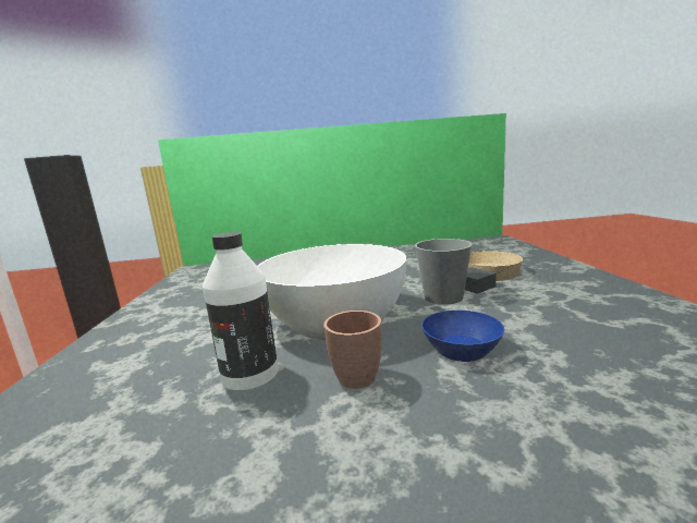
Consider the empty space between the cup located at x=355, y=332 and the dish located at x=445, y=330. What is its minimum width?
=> 6 cm
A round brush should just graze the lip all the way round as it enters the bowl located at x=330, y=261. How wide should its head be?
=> 21 cm
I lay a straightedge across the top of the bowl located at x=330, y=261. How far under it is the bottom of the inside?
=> 9 cm
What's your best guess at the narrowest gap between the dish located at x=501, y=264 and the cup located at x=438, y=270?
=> 7 cm
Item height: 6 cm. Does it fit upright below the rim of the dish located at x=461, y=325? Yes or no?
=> no
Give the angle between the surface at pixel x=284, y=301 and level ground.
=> 80 degrees
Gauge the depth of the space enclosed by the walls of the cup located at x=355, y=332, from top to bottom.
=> 6 cm
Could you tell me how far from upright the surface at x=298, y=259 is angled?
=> 6 degrees
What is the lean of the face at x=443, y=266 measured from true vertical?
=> 9 degrees
